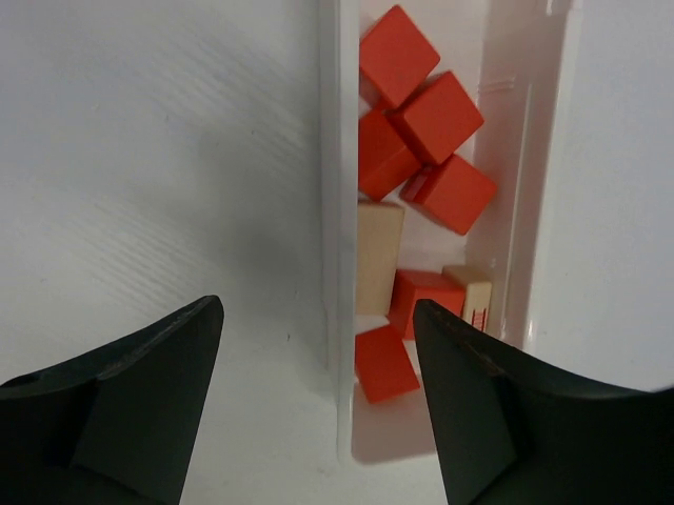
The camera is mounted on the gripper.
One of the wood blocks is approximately 1.4 in in width.
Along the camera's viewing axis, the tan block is 8.6 in out.
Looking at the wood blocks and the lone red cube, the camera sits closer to the wood blocks.
